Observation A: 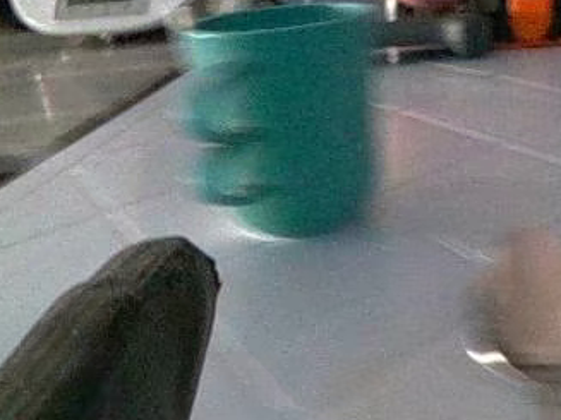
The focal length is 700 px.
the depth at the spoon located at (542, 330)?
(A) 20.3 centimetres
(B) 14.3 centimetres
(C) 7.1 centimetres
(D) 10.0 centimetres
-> A
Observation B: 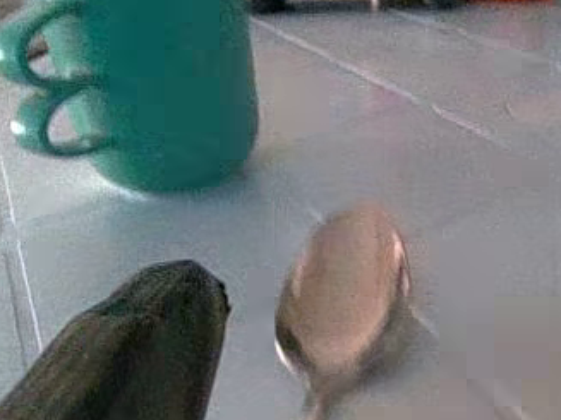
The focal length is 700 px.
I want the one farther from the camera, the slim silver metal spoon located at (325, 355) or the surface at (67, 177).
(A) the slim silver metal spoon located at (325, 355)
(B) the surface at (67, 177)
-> B
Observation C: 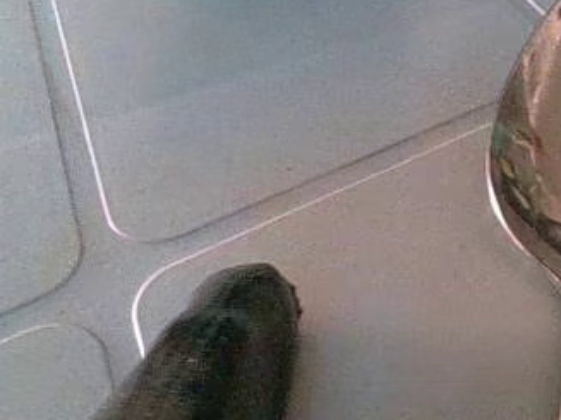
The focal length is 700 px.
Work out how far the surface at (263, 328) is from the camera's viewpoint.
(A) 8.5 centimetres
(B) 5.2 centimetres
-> A
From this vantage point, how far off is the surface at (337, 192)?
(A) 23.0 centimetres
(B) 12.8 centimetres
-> B
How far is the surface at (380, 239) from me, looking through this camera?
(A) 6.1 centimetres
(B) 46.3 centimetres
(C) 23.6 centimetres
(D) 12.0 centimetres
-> D
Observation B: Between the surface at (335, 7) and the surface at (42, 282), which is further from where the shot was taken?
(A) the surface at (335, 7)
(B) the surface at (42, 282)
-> A
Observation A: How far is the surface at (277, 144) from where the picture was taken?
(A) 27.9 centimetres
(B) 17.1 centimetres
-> A
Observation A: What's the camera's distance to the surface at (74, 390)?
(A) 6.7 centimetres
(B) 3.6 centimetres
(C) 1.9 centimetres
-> A
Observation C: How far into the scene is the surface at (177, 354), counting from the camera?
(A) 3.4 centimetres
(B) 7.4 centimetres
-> B
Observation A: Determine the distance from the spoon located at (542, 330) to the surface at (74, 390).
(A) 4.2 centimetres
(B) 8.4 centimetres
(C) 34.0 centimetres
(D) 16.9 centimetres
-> D
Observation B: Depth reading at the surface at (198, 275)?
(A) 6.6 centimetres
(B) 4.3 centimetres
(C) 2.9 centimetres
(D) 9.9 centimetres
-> D
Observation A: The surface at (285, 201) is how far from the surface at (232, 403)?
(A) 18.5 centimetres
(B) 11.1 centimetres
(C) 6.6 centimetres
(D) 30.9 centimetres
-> B
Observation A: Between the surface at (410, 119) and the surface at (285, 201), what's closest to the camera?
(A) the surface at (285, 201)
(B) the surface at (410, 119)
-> A
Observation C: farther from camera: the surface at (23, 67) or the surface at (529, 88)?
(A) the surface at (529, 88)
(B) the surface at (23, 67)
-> B
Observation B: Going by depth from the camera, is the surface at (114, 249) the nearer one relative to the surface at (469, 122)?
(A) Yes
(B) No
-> A
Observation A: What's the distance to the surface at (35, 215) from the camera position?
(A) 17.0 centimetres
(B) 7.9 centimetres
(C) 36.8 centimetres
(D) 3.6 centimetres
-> C
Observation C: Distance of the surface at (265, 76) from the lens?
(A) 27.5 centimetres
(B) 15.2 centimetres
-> B
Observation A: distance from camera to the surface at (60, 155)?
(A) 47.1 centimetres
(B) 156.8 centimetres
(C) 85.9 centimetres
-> A
